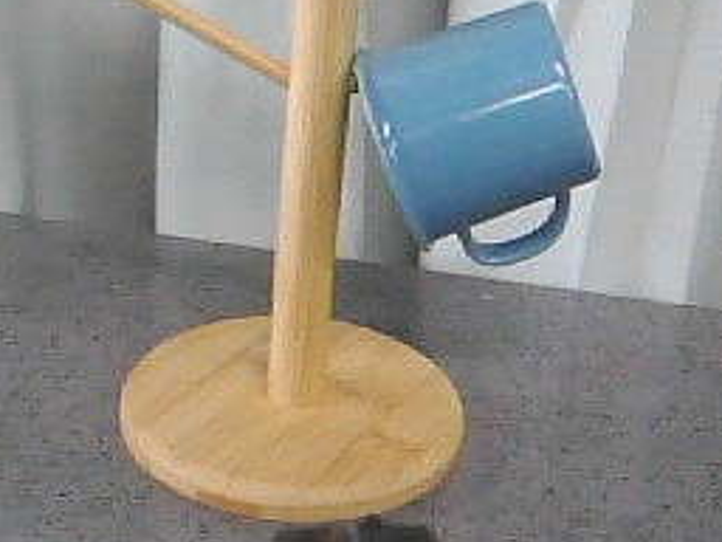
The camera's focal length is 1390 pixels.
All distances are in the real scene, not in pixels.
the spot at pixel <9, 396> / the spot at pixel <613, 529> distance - 0.234 m.
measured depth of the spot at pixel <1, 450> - 0.505 m.
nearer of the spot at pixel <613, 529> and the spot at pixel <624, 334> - The spot at pixel <613, 529>.
